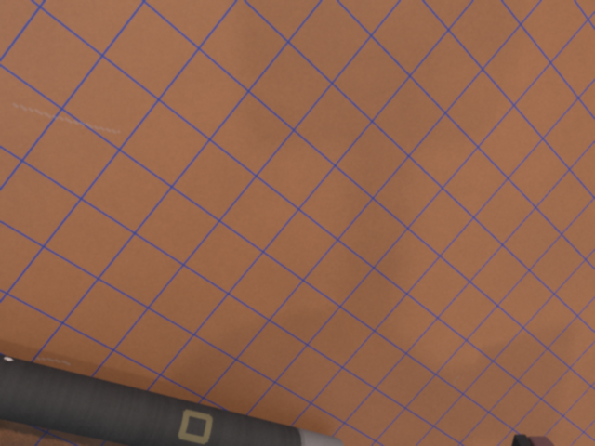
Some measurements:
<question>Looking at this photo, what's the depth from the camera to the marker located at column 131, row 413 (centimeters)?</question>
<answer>approximately 10.7 centimeters</answer>
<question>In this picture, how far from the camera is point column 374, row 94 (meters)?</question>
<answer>approximately 0.109 meters</answer>
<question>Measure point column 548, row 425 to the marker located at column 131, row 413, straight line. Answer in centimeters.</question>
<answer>approximately 11.8 centimeters</answer>
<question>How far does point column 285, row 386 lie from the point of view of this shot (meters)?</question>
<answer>approximately 0.127 meters</answer>
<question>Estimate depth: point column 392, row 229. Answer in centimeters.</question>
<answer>approximately 12.0 centimeters</answer>
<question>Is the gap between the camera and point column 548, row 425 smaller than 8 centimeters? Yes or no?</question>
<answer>no</answer>
